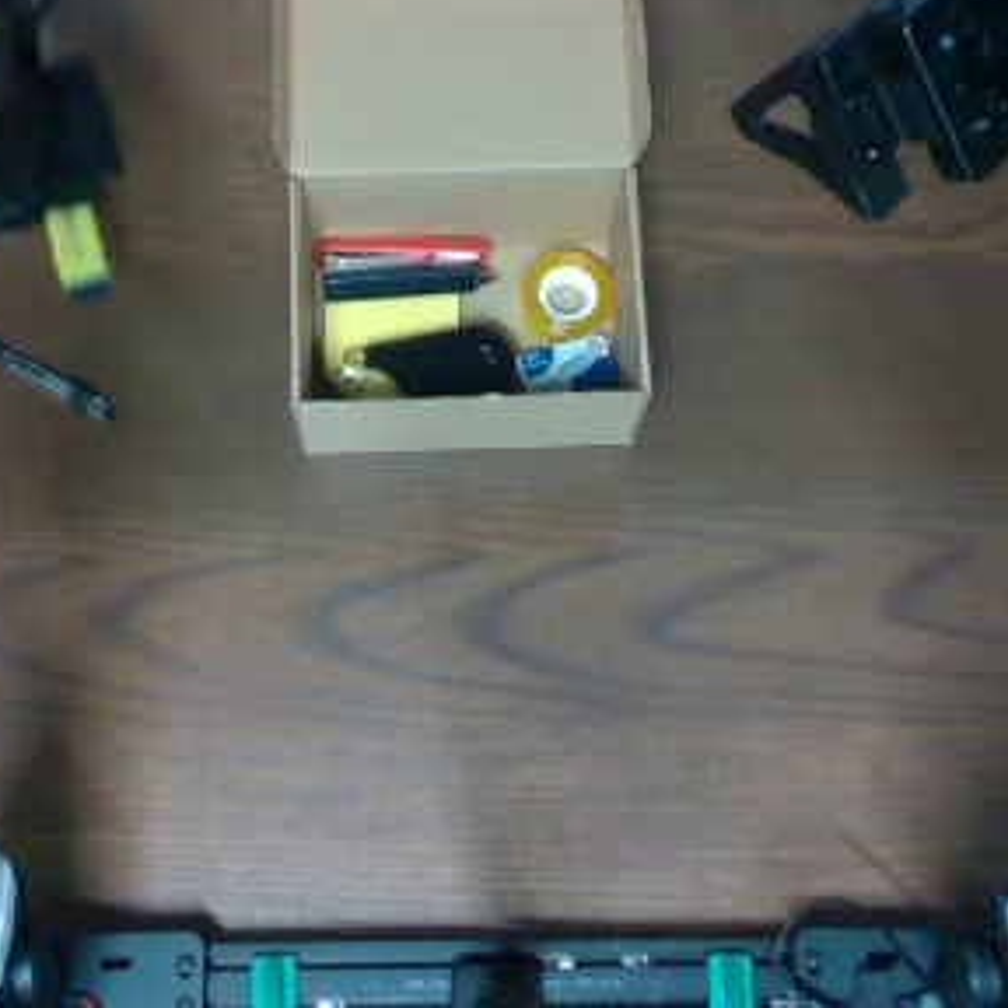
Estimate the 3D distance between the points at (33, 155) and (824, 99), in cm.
39.1
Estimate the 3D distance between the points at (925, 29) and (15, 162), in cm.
42.4
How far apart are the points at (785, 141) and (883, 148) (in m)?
0.052
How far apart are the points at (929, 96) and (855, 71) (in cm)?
2.5
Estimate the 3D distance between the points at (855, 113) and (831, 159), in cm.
4.1
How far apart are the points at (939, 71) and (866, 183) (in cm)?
4.5
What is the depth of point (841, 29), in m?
0.526
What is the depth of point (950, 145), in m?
0.530
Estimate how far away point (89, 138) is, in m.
0.786
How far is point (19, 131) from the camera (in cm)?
72.8
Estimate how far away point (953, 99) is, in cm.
52.5
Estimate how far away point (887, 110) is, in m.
0.537
